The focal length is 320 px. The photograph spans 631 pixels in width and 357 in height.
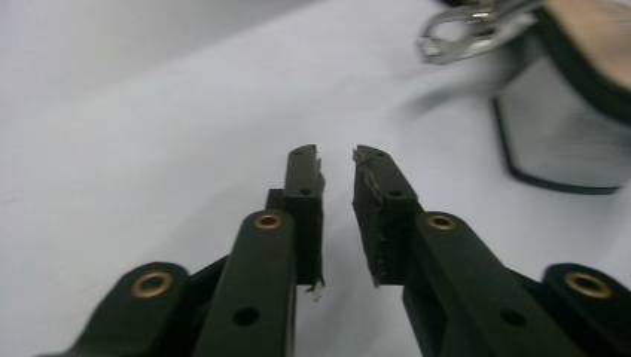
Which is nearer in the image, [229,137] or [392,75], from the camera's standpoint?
[229,137]

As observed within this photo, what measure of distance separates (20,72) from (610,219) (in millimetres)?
276

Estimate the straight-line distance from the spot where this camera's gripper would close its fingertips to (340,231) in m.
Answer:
0.023

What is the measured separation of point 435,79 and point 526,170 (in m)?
0.065

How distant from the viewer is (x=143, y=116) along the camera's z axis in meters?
0.144

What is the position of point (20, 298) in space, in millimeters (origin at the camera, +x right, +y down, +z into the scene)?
(-95, 38, 103)

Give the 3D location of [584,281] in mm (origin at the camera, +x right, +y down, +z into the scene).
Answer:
(52, 20, 63)

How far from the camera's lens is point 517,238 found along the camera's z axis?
13.1 cm

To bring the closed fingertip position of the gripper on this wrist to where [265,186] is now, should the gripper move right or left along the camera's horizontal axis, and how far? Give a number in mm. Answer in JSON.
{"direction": "left", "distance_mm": 30}

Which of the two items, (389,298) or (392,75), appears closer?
(389,298)

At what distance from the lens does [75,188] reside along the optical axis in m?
0.124

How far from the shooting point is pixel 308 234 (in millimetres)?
81

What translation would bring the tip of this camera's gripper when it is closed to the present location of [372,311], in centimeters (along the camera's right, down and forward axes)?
(1.0, 4.4, 0.0)

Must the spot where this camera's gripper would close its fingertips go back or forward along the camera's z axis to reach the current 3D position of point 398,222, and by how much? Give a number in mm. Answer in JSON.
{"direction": "back", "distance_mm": 32}

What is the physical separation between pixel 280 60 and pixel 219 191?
82mm

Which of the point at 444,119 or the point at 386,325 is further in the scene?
the point at 444,119

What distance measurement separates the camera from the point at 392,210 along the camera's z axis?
0.259 ft

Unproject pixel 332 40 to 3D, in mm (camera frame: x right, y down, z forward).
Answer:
(10, -79, 183)

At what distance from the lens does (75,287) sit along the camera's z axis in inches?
4.17

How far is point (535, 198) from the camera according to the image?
14.3 centimetres

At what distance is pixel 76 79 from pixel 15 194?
61mm

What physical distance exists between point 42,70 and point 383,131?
16.4cm

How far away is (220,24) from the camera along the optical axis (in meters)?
0.181

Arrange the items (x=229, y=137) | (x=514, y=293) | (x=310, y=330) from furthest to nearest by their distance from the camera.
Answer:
(x=229, y=137), (x=310, y=330), (x=514, y=293)

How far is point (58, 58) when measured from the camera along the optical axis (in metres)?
0.157

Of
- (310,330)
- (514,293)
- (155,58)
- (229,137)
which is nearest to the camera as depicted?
(514,293)

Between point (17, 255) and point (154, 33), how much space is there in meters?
0.122
